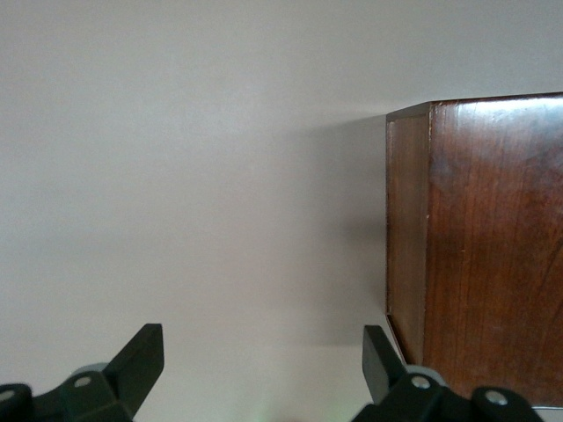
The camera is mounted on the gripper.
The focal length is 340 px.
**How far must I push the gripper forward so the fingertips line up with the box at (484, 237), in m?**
0.186

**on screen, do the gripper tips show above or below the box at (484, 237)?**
below

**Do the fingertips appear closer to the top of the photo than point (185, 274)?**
no

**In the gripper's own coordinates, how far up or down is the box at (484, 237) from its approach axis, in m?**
up by 0.022

